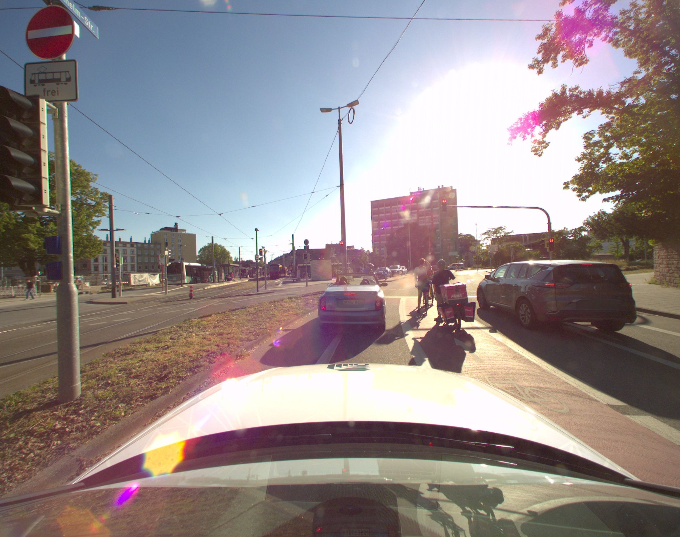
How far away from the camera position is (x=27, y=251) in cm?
3655

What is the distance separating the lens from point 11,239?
1296 inches

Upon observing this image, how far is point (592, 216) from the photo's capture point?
44634 millimetres

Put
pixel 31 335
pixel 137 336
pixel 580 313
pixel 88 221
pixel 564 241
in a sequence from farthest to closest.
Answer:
pixel 564 241, pixel 88 221, pixel 31 335, pixel 137 336, pixel 580 313

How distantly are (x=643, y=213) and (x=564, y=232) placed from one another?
277 ft

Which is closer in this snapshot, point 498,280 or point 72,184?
point 72,184

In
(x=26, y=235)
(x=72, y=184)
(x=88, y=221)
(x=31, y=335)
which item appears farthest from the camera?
(x=88, y=221)

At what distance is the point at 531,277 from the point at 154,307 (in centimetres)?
1581

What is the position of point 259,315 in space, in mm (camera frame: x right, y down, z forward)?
(-2656, 1471, 7888)

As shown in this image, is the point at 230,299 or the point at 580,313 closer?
the point at 580,313

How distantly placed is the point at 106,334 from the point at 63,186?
19.3 feet

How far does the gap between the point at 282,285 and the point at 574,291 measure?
941 inches

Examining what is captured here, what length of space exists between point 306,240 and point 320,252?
157 ft

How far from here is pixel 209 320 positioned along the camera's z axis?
7.17 meters

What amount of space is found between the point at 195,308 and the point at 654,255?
2655cm

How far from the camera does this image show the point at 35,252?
1534 inches

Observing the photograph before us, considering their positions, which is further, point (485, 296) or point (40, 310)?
point (40, 310)

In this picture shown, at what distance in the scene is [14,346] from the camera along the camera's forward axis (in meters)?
6.01

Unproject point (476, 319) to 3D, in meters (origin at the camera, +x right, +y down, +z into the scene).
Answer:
(3.79, 1.50, 7.32)

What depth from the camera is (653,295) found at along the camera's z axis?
10478 mm

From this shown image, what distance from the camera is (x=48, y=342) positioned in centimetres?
620

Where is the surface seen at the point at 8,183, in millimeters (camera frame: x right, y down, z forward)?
(-3261, -802, 2467)

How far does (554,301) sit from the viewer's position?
5454 millimetres
